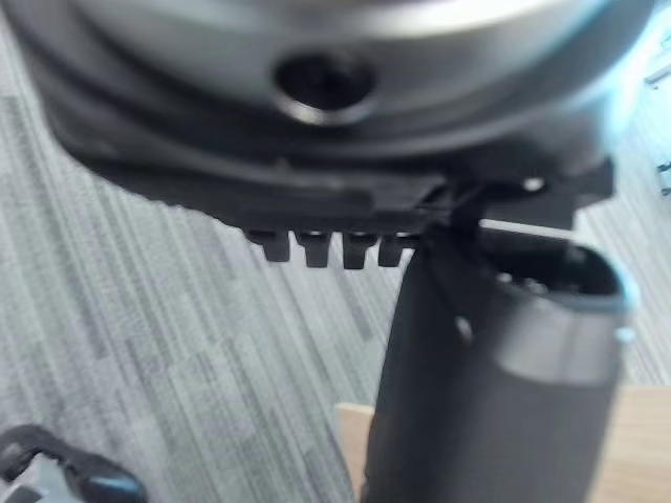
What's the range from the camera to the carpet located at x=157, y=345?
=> approx. 50.7 cm
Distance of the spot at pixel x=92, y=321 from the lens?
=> approx. 47.2 cm
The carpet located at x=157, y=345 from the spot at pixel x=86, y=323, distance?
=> approx. 10.2 cm
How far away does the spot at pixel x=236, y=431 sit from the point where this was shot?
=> approx. 53.5 cm
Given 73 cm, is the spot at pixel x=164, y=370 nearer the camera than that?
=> yes
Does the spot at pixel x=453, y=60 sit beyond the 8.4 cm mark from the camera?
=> no
